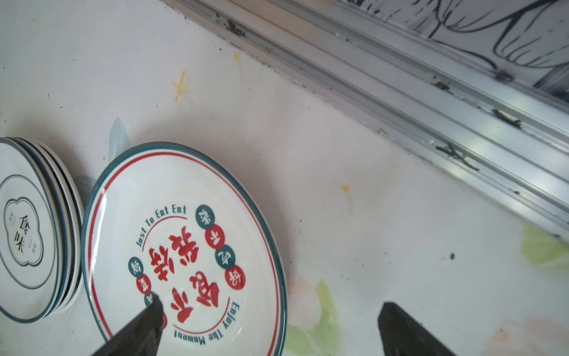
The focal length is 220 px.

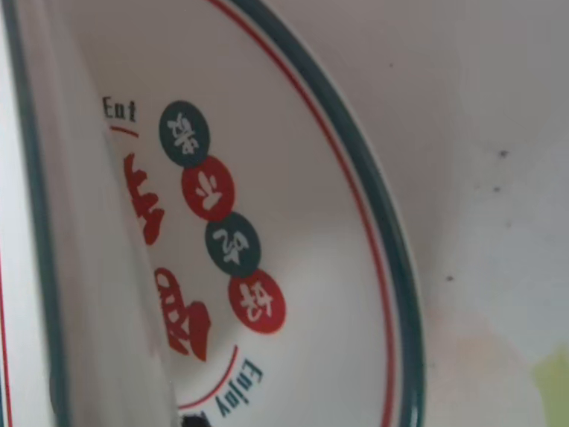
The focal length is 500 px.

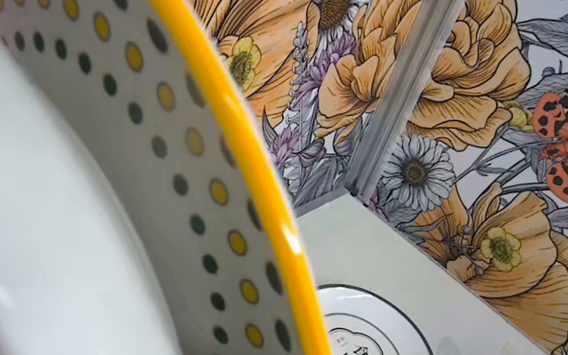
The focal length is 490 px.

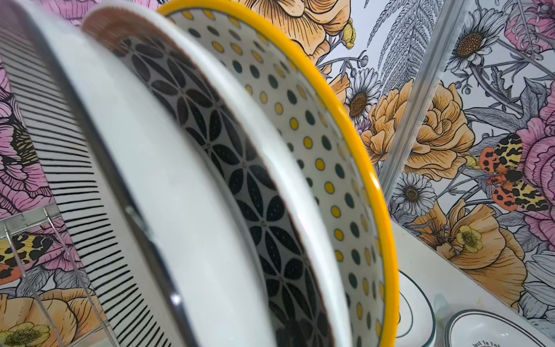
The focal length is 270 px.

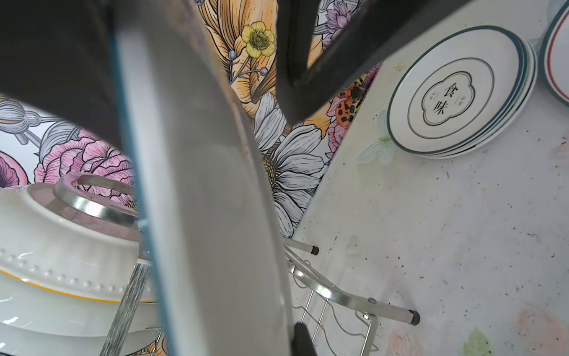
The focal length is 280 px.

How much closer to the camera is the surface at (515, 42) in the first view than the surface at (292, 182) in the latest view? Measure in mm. 503 mm
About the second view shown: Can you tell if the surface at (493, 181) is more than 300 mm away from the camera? no
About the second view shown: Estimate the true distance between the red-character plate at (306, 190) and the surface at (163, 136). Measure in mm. 46 mm
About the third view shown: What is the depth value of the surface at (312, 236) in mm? 760 mm
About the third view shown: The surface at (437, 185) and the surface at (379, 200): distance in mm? 115 mm
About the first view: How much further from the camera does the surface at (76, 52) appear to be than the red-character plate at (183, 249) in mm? 40 mm
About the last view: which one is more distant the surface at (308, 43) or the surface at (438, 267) the surface at (438, 267)
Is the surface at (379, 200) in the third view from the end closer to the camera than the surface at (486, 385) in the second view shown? no
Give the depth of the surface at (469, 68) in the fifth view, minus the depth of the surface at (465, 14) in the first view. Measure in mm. 254 mm
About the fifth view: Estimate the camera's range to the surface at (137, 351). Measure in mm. 255 mm
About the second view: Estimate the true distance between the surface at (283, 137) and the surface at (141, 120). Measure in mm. 48 mm
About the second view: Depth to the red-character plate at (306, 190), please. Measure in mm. 127 mm
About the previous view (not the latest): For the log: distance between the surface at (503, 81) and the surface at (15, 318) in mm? 923 mm
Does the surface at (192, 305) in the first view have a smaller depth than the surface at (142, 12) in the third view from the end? no
